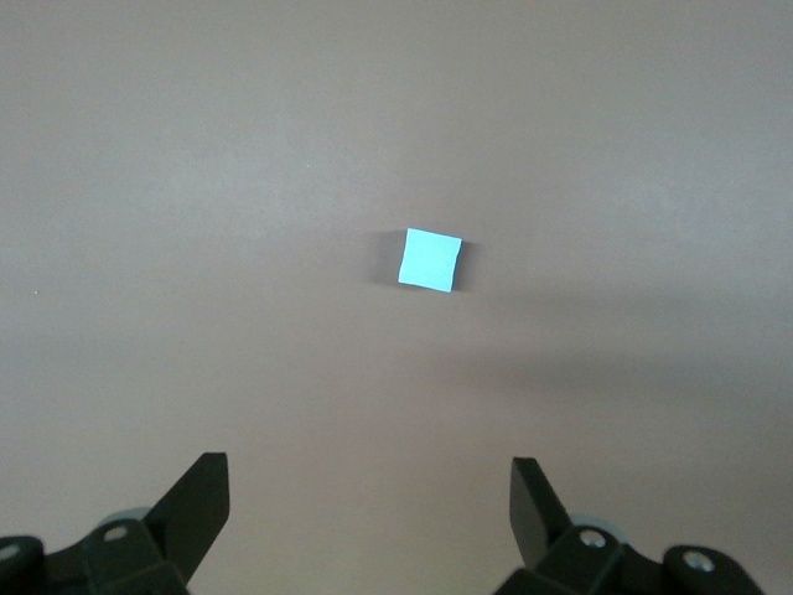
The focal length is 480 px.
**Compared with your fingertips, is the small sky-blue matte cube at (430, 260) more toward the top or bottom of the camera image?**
top

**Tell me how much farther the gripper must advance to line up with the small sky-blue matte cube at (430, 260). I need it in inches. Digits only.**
14.6

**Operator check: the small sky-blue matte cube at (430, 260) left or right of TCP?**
right

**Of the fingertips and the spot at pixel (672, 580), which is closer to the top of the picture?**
the fingertips

